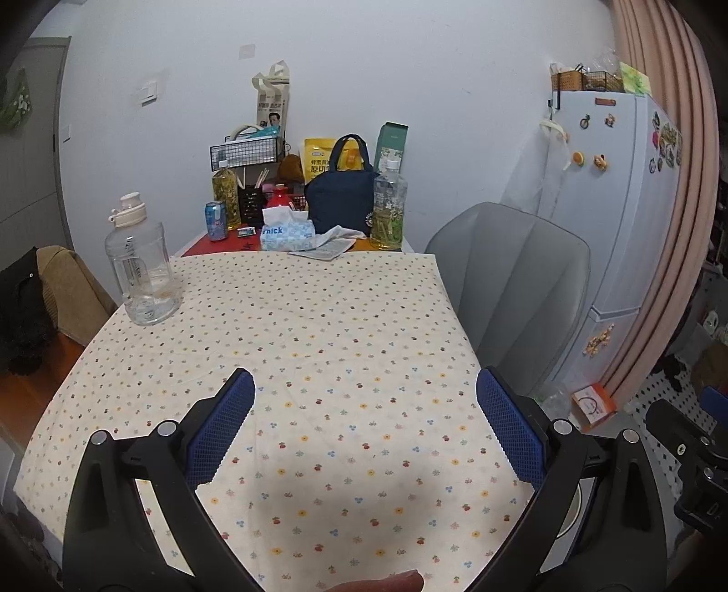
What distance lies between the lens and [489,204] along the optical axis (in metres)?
0.731

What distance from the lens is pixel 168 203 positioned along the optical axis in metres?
0.970

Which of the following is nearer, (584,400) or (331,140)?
(331,140)

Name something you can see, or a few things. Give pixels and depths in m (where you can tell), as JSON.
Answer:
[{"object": "large clear water jug", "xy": [139, 268]}, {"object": "blue drink can", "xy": [216, 220], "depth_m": 0.716}, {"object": "crumpled white paper", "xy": [335, 244], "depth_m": 0.733}, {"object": "floral cloth", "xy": [319, 327], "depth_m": 0.435}, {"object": "blue tissue pack", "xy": [285, 234], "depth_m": 0.658}, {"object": "navy bag", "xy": [339, 201], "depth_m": 0.740}]

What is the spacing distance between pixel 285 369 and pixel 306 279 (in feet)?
0.807

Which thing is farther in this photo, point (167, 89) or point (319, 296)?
point (167, 89)

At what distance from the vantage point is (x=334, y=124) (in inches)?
35.93

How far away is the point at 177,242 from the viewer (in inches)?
41.84

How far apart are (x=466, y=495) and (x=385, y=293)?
0.388m

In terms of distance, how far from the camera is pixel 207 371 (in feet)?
1.086

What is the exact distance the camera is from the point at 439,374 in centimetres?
36.0

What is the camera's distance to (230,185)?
0.778 meters

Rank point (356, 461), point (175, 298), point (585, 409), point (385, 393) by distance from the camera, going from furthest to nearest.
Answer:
1. point (585, 409)
2. point (175, 298)
3. point (385, 393)
4. point (356, 461)

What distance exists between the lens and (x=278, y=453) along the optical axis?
247mm

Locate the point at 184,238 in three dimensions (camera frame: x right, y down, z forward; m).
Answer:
(-0.807, -0.238, 1.060)

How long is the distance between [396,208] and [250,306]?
0.425 meters

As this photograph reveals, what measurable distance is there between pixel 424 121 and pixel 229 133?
2.505 feet

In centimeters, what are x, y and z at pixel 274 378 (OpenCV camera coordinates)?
(-11.6, 11.3, 33.7)
